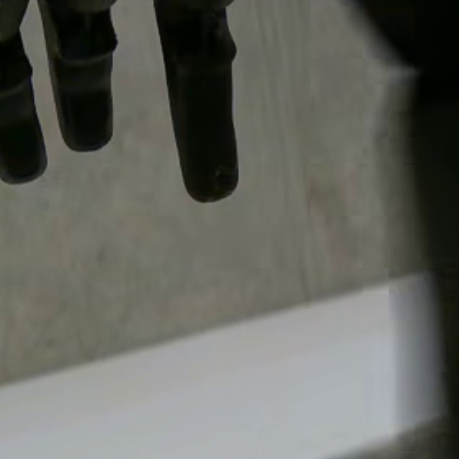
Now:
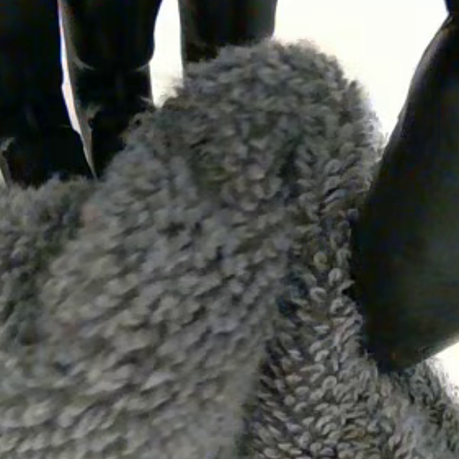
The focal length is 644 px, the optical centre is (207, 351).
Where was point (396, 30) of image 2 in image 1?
out of view
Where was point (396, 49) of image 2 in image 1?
out of view
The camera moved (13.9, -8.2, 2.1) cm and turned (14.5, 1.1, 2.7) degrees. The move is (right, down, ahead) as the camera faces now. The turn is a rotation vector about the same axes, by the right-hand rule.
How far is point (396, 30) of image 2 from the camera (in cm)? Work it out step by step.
In image 1: out of view, so can't triangulate
Depth by eye: about 77.7 cm
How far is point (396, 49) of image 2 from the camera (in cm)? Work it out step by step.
In image 1: out of view, so can't triangulate
Depth by eye: about 77.6 cm
